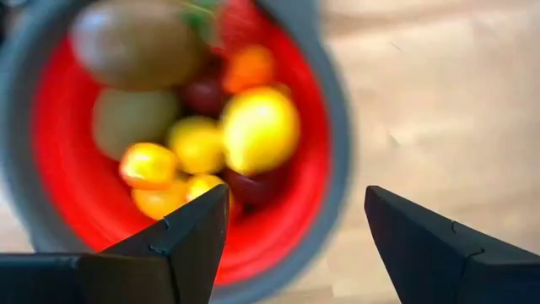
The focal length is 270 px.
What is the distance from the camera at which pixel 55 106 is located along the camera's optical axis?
0.169 m

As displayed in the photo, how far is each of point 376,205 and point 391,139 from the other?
143 mm

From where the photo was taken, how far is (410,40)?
0.678 ft

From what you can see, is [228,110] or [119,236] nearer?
[228,110]

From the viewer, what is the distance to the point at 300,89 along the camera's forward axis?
0.159 m

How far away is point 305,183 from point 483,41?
7.00 inches

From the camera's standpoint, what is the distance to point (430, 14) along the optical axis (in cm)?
20.2

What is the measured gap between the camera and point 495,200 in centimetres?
22.5

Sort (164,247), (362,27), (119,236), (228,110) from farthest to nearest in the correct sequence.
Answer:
(362,27), (119,236), (228,110), (164,247)

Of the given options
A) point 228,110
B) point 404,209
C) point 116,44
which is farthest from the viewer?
point 228,110

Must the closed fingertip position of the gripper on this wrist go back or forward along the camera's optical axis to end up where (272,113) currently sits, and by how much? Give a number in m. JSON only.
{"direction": "forward", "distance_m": 0.043}

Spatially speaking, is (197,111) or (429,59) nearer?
(197,111)

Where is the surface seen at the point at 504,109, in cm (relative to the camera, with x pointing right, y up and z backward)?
(18.3, 3.6, -21.2)

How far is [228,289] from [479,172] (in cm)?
21.6

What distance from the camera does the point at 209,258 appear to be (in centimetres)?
8.5

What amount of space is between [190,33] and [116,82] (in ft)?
0.159

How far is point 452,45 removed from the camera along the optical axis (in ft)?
0.674

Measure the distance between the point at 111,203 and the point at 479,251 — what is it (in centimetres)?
20.6

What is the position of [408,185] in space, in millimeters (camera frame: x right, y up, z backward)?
(114, -26, -227)

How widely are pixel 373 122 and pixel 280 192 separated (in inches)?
3.94

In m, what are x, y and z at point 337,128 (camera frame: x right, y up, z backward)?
(0.035, 0.014, -0.146)

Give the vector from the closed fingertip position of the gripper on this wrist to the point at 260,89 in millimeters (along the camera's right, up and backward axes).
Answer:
(-17, 57, -49)

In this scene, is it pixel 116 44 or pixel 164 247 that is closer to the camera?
pixel 164 247

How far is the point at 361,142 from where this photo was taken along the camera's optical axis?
223 mm

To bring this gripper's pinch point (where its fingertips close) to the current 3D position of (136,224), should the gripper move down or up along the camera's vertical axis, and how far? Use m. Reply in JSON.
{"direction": "down", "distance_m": 0.030}

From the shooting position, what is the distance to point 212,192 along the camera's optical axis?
97 millimetres

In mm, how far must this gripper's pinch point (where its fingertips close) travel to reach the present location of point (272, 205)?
75
